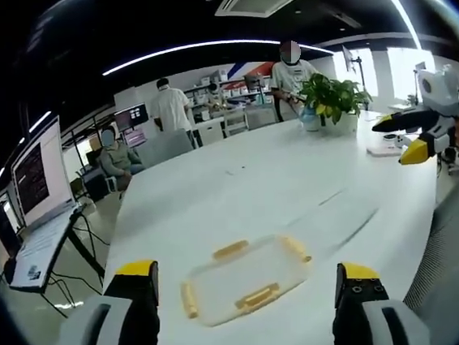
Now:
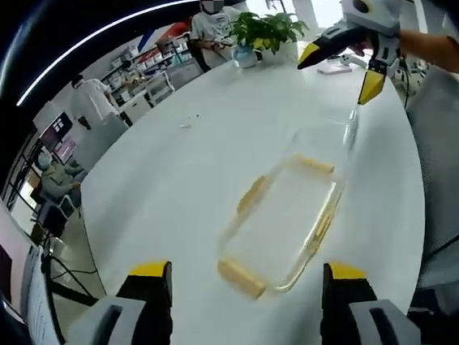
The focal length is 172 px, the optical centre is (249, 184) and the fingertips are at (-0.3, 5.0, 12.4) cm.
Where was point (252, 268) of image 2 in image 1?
[199, 299]
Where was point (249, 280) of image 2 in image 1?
[189, 303]
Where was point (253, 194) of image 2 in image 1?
[233, 250]
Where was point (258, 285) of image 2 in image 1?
[192, 309]
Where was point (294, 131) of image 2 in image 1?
[301, 214]
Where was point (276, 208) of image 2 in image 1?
[243, 269]
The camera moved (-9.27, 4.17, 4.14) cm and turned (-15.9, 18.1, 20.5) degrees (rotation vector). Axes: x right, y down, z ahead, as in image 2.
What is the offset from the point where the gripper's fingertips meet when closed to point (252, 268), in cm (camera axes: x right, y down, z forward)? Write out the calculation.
Same point in image 1: (199, 299)
Lens distortion: significant, but it mostly cancels in the depth
With the camera's turn undone = (199, 299) rotated by (15.9, -18.1, -20.5) degrees = (182, 266)
Disparity in x = 182 - 252 = -70 px
Pixels from centre = 182 - 249 = -67 px
Depth = (focal length * move right - pixels from centre * move ahead) / disparity = (172 * (-9.27) - (-67) * 4.14) / (-70) = (-1594.44 - (-277.38)) / (-70) = -1317.06 / (-70) = 18.8 cm
Right of the camera ~ 0.3 cm
Down from the camera ~ 10.0 cm
Offset = (right, down, depth) - fingertips = (0.3, 10.0, 18.8) - (-0.3, 5.0, 12.4) = (0.6, 5.0, 6.4) cm
Would closing now pinch that exact spot? no
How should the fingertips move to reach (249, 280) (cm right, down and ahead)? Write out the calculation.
Same point in image 1: (189, 303)
Lens distortion: significant, but it mostly cancels in the depth
With the camera's turn undone = (189, 303) rotated by (15.9, -18.1, -20.5) degrees = (175, 274)
Disparity in x = 175 - 249 = -74 px
Pixels from centre = 175 - 249 = -74 px
Depth = (focal length * move right - pixels from centre * move ahead) / disparity = (172 * (-9.27) - (-74) * 4.14) / (-74) = (-1594.44 - (-306.36)) / (-74) = -1288.08 / (-74) = 17.4 cm
Right of the camera ~ 0.0 cm
Down from the camera ~ 10.9 cm
Offset = (right, down, depth) - fingertips = (0.0, 10.9, 17.4) - (-0.3, 5.0, 12.4) = (0.3, 5.9, 5.0) cm
Would closing now pinch that exact spot? no
